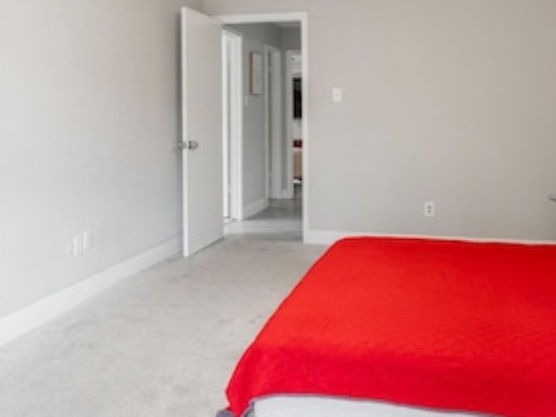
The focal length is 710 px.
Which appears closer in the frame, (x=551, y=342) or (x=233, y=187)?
(x=551, y=342)

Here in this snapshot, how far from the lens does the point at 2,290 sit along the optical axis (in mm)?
3144

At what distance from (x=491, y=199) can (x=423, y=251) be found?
2216mm

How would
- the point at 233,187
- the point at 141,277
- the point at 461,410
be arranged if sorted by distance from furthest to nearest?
the point at 233,187 → the point at 141,277 → the point at 461,410

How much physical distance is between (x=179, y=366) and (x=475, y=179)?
11.5 ft

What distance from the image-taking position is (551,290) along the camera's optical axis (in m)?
3.01

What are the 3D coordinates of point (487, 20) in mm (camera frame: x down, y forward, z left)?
(-1427, 5622, -1546)

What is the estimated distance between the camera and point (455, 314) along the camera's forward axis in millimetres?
2636

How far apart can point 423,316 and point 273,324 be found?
53 centimetres

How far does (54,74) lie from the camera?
11.6 ft

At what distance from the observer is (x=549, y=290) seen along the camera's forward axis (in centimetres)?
301

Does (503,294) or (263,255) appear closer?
(503,294)

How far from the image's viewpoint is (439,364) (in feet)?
7.32

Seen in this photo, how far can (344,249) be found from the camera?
3.78 metres

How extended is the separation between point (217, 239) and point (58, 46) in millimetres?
2676

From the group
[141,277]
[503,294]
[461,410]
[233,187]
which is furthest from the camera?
[233,187]

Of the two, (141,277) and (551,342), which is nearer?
(551,342)

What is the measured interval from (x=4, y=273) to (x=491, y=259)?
2.29 metres

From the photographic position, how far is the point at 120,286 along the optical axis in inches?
167

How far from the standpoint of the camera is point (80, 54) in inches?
150

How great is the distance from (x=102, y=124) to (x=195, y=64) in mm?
1352

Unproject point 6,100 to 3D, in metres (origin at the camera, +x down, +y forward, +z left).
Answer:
(-0.50, 3.12, 1.26)

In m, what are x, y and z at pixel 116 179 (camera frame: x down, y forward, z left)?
(-0.18, 4.34, 1.02)
